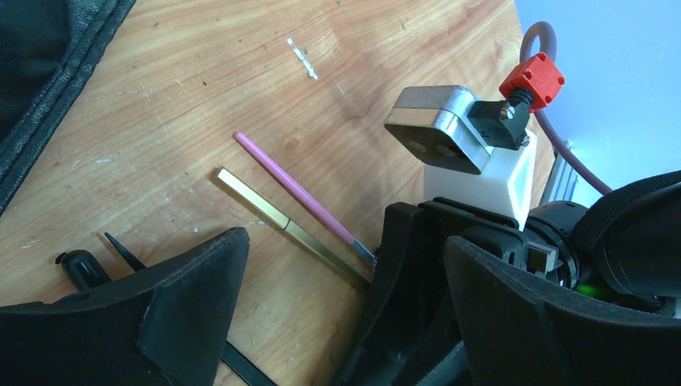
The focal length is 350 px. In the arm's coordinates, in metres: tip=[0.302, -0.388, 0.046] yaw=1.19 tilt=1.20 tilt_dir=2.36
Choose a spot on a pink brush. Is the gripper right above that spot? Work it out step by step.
Pink brush: at (279, 174)
Where the gripper would land: (295, 241)
Error right in the image ~ -0.014 m
Error up in the image ~ 0.031 m
Image right, in the arm's axes = (cos(yaw), sin(yaw)) = (cos(1.19), sin(1.19)) = (0.372, 0.928)
Image up, in the arm's axes = (-sin(yaw), cos(yaw)) = (-0.928, 0.372)
Move = error right * image right + error up * image up = -0.014 * (0.372, 0.928) + 0.031 * (-0.928, 0.372) = (-0.034, -0.001) m
Goal = tip + move = (0.302, -0.388) + (-0.034, -0.001) = (0.268, -0.389) m
Length of the move = sqrt((-0.034)**2 + (-0.001)**2) = 0.034 m
Lined up (within 0.02 m)? 0.034 >= 0.02, so no
